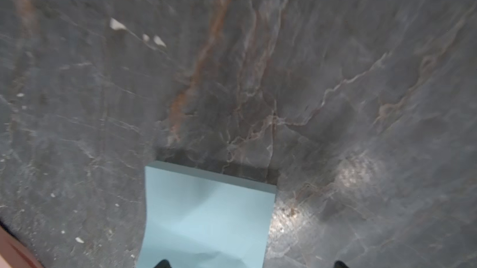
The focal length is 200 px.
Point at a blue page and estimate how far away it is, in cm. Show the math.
Position in the image: (209, 212)
Opposite edges: (145, 228), (264, 250)
Span in pixels = √((264 - 145)² + (250 - 228)²) = 121 px
Actual span ≈ 8.1 cm
Distance from the camera = focal length × actual span / span in pixels = 200 × 8.1 / 121 = 13.4 cm
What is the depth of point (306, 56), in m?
0.101
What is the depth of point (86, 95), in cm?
12.8
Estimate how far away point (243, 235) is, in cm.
12.4
